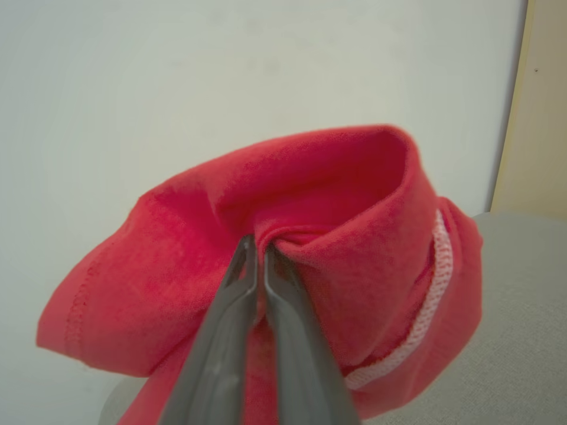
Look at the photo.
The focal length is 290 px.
the point at (125,72) depth (from camera): 39 centimeters.
the point at (215,117) z distance from camera: 48 centimeters.
estimated 3D distance, the point at (215,117) to the point at (59,149): 23 centimeters.
viewer distance to the point at (385,30): 61 centimeters.
the point at (59,149) camera depth: 38 centimeters.
